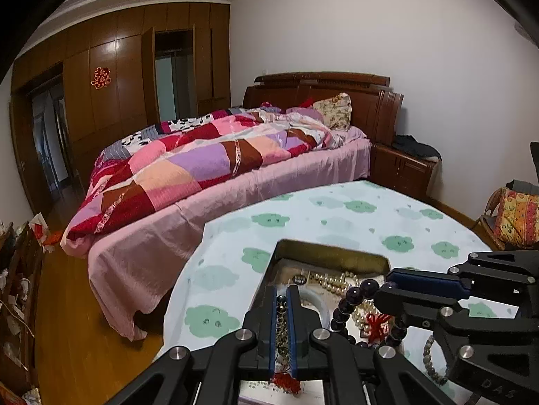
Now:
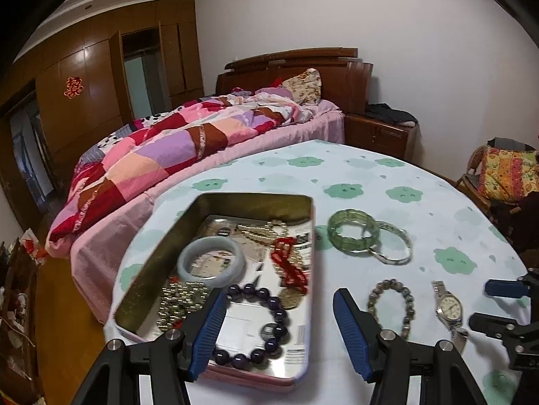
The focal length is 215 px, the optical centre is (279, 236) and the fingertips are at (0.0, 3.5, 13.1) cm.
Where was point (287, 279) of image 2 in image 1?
[365, 331]
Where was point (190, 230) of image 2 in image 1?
[268, 275]
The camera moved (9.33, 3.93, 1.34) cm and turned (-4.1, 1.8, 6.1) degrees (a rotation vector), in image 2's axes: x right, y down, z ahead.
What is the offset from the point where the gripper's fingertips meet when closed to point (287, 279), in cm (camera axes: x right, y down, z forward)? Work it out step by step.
Same point in image 1: (365, 331)
Lens distortion: too large to triangulate
Depth ≈ 19.8 cm
Right of the camera = (x − centre x) × depth / focal length = (287 − 279) × 19.8 / 215 = 0.7 cm
Down from the camera = (y − centre y) × depth / focal length = (279 − 236) × 19.8 / 215 = 4.0 cm
Offset = (right, down, depth) − fingertips = (0.7, 4.0, 19.8) − (0.0, 3.5, 13.1) = (0.7, 0.5, 6.7) cm
Would closing now pinch that exact spot? no
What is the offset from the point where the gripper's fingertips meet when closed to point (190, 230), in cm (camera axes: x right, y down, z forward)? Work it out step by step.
Same point in image 1: (268, 275)
Lens distortion: too large to triangulate
Depth ≈ 25.0 cm
Right of the camera ≈ -11.0 cm
Down from the camera ≈ -0.8 cm
Offset = (right, down, depth) − fingertips = (-11.0, -0.8, 25.0) − (0.0, 3.5, 13.1) = (-11.0, -4.3, 11.9) cm
Would closing now pinch that exact spot? no
